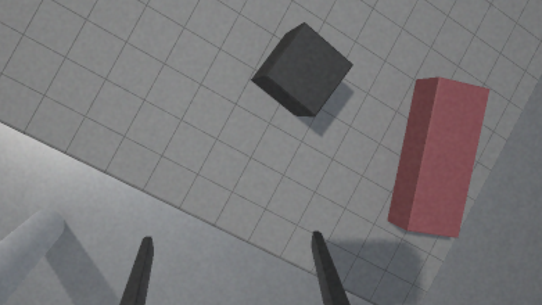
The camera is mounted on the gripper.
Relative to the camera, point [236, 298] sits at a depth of 121.4 cm.
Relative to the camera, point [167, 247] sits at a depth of 114.2 cm.
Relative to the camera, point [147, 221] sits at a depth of 112.0 cm.
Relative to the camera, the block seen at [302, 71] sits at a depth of 20.1 cm.
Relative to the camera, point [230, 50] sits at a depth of 22.4 cm.
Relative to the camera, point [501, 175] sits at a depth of 141.3 cm.
